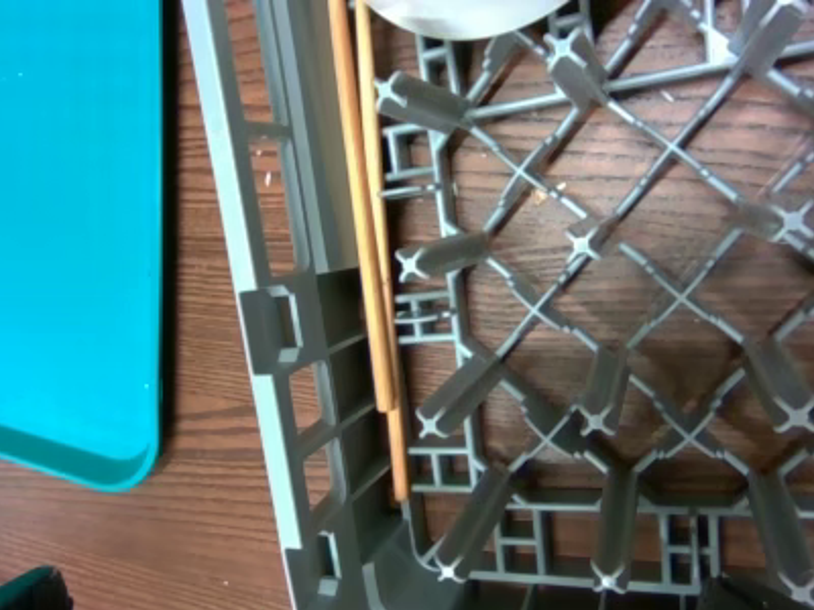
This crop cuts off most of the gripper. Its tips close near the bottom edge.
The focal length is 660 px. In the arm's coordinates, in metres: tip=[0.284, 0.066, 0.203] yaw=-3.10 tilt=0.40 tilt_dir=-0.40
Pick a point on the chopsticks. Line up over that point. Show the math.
Chopsticks: at (371, 265)
Where the gripper would land: (561, 331)
Gap right in the picture ≈ -0.079 m
Gap up in the picture ≈ 0.025 m
Picture right, in the arm's axes = (cos(yaw), sin(yaw)) = (cos(-3.10), sin(-3.10)) = (-0.999, -0.042)
Picture up, in the arm's axes = (-sin(yaw), cos(yaw)) = (0.042, -0.999)
Move = gap right × picture right + gap up × picture up = -0.079 × (-0.999, -0.042) + 0.025 × (0.042, -0.999) = (0.080, -0.022) m
New position = tip + move = (0.284, 0.066) + (0.080, -0.022) = (0.364, 0.044) m
Length of the move = √(0.080² + (-0.022)²) = 0.083 m
Already lined up (within 0.02 m)? 0.083 ≥ 0.02, so no
